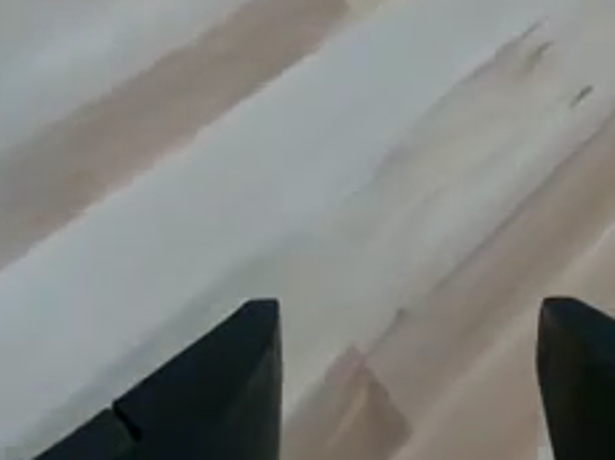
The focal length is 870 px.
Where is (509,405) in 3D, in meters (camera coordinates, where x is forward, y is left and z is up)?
(0.330, -0.077, -0.067)

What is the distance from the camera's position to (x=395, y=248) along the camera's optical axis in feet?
1.052

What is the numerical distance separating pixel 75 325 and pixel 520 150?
7.42 inches

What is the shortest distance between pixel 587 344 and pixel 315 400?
0.216 meters

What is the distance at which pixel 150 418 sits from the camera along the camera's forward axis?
73mm

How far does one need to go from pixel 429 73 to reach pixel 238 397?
0.912ft

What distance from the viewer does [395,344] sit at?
31.5 centimetres

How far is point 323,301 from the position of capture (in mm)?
306

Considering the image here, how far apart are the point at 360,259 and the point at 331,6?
0.097m

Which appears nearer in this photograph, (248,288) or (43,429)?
(43,429)

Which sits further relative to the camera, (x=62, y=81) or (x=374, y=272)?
(x=374, y=272)

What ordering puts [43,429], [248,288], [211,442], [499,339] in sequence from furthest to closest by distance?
[499,339] → [248,288] → [43,429] → [211,442]

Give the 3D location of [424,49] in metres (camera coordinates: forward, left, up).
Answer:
(0.340, -0.047, 0.072)

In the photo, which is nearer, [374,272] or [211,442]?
[211,442]

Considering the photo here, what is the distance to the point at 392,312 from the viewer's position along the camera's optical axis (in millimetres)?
317

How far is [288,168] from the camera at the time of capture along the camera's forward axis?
1.012 ft

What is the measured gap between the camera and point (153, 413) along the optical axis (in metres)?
0.074

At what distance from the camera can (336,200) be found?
0.314 m

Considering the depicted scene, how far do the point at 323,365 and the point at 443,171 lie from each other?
0.090 meters

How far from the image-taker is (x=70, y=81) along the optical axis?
0.928 ft

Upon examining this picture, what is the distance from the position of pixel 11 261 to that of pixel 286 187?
9.5 centimetres

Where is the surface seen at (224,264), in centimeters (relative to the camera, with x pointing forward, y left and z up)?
(29.4, 2.8, -1.1)

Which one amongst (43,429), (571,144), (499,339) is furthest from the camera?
(571,144)
